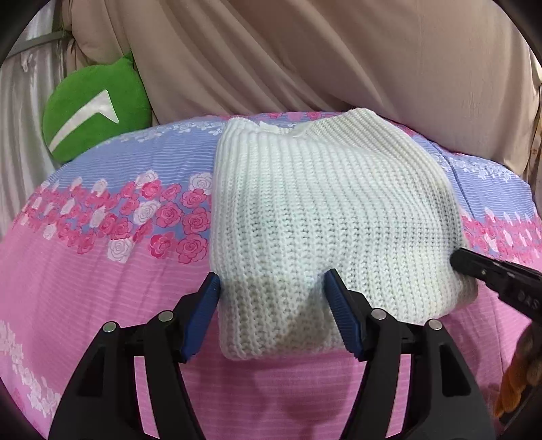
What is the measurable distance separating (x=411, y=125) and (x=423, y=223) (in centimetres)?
40.0

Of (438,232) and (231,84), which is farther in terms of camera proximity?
(231,84)

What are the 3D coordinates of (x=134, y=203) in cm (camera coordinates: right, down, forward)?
(-16.6, -2.1, 21.7)

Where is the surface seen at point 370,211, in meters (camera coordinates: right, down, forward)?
(0.066, -0.006, 0.127)

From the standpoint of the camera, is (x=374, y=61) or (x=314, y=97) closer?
(x=374, y=61)

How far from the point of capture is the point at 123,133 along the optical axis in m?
0.351

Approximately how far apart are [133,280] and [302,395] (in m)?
0.167

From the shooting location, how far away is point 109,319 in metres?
0.125

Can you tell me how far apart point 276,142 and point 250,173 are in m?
0.050

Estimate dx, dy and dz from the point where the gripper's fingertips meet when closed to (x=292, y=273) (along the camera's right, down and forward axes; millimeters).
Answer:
(12, -5, -19)

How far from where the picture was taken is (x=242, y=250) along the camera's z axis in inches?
4.67

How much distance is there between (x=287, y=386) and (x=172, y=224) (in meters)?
0.181

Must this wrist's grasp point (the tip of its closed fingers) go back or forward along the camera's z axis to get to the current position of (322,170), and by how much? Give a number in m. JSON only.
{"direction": "forward", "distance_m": 0.023}

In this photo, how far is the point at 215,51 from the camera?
0.312m

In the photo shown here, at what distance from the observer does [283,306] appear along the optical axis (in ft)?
0.348

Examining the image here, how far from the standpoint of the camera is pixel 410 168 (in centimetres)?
14.8

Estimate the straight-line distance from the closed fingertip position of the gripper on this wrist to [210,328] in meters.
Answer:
0.062

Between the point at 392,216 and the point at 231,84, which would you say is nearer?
the point at 392,216

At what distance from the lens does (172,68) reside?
335 mm

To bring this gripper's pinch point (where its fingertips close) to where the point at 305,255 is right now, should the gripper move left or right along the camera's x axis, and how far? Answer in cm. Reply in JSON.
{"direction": "right", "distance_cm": 2.0}

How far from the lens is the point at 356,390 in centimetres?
10.1

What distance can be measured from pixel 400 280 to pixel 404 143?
135 millimetres

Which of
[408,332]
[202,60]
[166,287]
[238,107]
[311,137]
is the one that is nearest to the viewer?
[408,332]

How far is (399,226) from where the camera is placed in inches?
4.81

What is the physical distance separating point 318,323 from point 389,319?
47 millimetres

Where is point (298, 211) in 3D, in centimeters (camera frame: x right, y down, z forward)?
(1.8, -0.6, 12.8)

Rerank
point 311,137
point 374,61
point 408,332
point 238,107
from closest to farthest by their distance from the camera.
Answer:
point 408,332 → point 311,137 → point 374,61 → point 238,107
